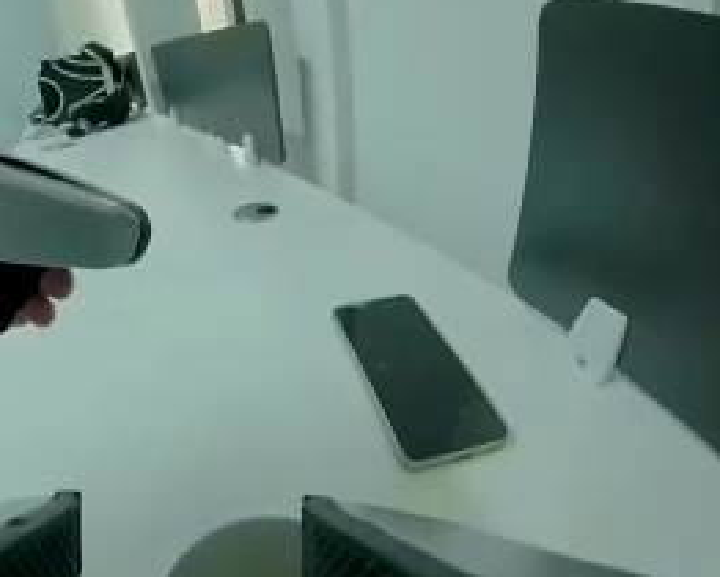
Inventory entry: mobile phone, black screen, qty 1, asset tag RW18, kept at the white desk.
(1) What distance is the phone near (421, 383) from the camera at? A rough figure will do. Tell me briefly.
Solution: Approximately 13 in.
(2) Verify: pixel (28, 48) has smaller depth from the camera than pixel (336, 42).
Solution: no
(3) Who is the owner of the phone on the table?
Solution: The photo can't tell us who owns the phone.
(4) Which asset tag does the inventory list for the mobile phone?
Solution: Asset tag RW18
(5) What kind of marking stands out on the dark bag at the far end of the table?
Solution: It has pale, curving lines across its dark surface.
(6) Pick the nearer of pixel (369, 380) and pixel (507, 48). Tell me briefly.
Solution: Pixel (369, 380) is in front.
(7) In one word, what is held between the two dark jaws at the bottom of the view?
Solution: Nothing
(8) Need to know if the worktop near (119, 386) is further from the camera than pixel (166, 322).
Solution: no
